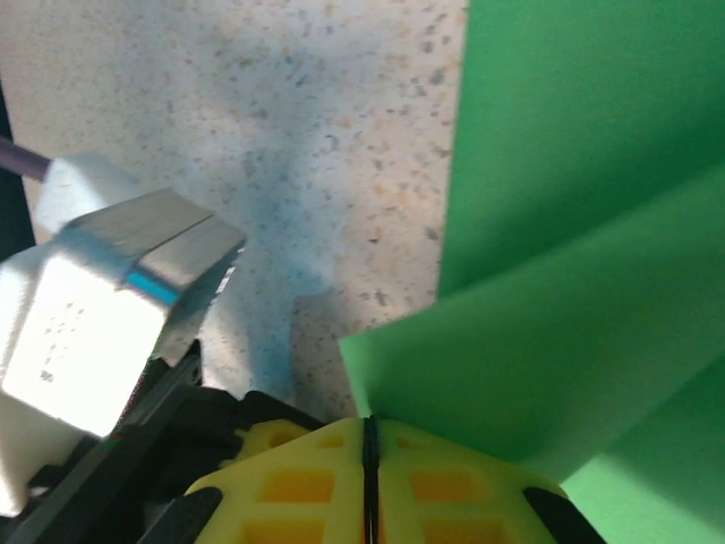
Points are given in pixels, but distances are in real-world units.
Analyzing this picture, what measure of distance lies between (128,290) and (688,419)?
10.0 cm

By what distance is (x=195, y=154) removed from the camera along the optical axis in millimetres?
185

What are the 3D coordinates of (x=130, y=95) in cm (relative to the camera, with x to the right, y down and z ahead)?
(-11.7, -9.0, 22.0)

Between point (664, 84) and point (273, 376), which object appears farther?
point (273, 376)

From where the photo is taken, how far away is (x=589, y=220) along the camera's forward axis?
81 millimetres

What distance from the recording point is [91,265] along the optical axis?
7.5cm

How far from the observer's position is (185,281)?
80mm

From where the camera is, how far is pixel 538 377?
74mm

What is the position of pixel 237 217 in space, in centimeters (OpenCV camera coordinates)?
(-4.9, -2.3, 17.2)

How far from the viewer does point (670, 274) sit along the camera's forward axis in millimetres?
68

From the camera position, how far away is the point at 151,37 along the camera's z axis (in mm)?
190

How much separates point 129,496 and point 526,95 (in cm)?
12.5

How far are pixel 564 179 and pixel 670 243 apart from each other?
2.2 cm

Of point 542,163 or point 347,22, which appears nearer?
point 542,163

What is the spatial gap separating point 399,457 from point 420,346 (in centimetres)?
1.9

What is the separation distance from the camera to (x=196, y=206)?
0.106 metres

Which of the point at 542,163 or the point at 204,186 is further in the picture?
the point at 204,186

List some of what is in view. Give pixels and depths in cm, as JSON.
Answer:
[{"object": "paper", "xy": [566, 340], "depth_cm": 7.3}]
